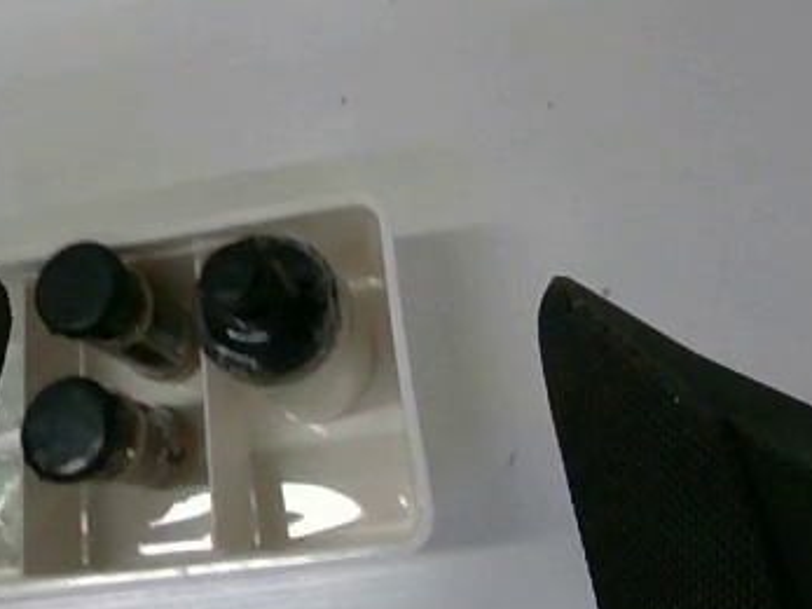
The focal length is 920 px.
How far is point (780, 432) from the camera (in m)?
0.083
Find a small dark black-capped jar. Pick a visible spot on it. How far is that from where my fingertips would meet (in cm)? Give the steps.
Where the fingertips would meet: at (270, 296), depth ≈ 14.9 cm
Small dark black-capped jar: at (94, 300), depth ≈ 37.1 cm
Ahead = object depth − fingertip depth = 37.1 − 14.9 = 22.2 cm
Right of the fingertips ≈ -8.0 cm
Down from the fingertips ≈ 3.0 cm
Distance = √(ahead² + right² + down²) = √(22.2² + (-8.0)² + 3.0²) = 23.8 cm
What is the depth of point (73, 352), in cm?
45.7
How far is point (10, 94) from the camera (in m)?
0.553
